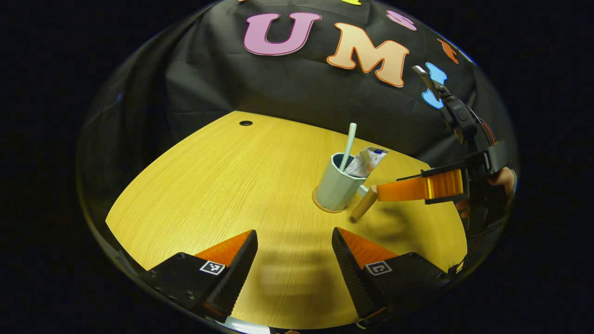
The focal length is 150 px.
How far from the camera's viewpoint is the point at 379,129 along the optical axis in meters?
0.60

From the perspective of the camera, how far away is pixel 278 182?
314 mm

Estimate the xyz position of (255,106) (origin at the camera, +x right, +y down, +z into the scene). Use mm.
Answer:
(-188, -325, 588)

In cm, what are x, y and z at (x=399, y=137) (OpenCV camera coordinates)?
(51.4, -19.0, 59.8)

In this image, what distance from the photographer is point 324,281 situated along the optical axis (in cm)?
15.9

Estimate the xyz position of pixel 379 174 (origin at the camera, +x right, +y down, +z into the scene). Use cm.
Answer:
(26.4, 1.3, 42.2)

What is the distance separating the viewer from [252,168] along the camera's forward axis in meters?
0.33

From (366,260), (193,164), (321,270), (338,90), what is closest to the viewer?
(366,260)

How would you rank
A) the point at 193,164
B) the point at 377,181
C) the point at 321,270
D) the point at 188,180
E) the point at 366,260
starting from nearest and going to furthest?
the point at 366,260 < the point at 321,270 < the point at 188,180 < the point at 193,164 < the point at 377,181

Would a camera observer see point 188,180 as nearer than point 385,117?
Yes

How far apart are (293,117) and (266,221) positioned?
0.53m

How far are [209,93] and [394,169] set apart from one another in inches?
33.56

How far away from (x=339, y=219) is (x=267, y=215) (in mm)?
134

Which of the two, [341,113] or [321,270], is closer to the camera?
[321,270]

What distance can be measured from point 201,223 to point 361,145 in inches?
24.32

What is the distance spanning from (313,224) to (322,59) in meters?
0.63

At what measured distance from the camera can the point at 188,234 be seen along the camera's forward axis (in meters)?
0.17

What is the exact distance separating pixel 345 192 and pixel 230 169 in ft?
0.81

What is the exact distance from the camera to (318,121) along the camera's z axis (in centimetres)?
61.4

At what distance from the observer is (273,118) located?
61.7 centimetres

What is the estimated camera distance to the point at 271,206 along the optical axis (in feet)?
0.85

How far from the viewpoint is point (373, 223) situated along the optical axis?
0.861 ft

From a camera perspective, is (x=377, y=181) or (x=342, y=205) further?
(x=377, y=181)
